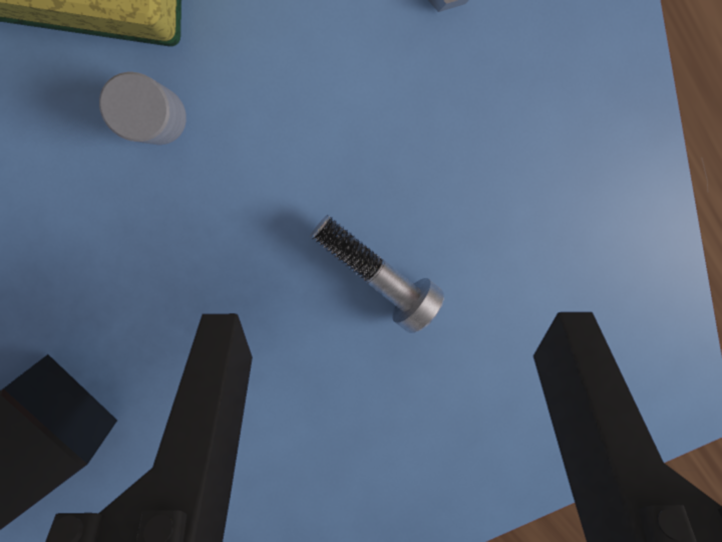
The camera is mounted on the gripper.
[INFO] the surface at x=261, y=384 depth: 6.6 inches
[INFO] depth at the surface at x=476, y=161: 6.4 inches
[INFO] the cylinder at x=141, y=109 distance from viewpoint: 4.9 inches
